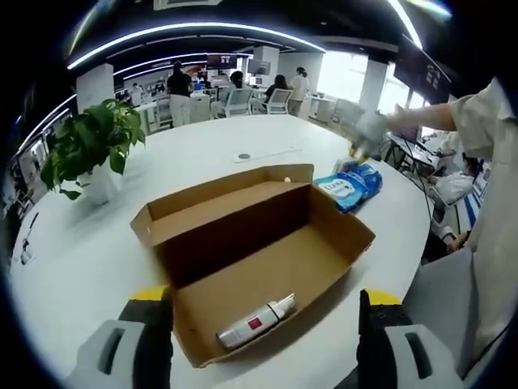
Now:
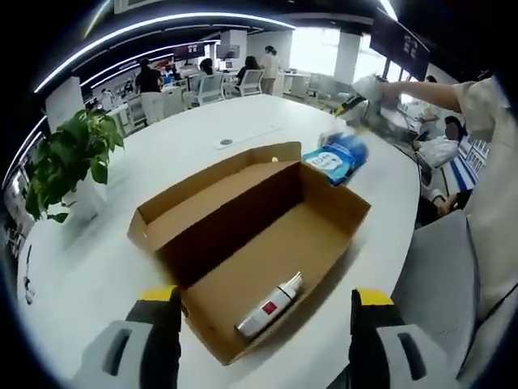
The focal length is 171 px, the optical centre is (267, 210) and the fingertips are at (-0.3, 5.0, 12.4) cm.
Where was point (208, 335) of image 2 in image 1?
[187, 338]
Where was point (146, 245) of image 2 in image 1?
[147, 240]
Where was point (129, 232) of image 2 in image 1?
[133, 224]
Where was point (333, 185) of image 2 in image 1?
[342, 212]
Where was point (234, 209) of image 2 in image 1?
[238, 221]
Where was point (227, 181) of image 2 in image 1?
[238, 193]
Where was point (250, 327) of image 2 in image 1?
[232, 338]
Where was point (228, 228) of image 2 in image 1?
[230, 239]
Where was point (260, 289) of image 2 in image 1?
[251, 302]
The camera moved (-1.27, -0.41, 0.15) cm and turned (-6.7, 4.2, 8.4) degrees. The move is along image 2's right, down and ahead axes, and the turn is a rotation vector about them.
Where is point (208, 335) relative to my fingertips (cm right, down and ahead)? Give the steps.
In image 1: (187, 338)
Lens distortion: too large to triangulate
Estimated depth ≈ 14.2 cm
Right of the camera ≈ -6.4 cm
Down from the camera ≈ 13.7 cm
Offset = (right, down, depth) − fingertips = (-6.4, 13.7, 14.2) − (-0.3, 5.0, 12.4) = (-6.1, 8.7, 1.8) cm
Would closing now pinch that exact spot? no
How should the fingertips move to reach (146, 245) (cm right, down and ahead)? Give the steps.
In image 1: (147, 240)
Lens distortion: too large to triangulate
Estimated depth ≈ 17.6 cm
Right of the camera ≈ -15.5 cm
Down from the camera ≈ 4.5 cm
Offset = (right, down, depth) − fingertips = (-15.5, 4.5, 17.6) − (-0.3, 5.0, 12.4) = (-15.2, -0.5, 5.2) cm
Would closing now pinch that exact spot? no
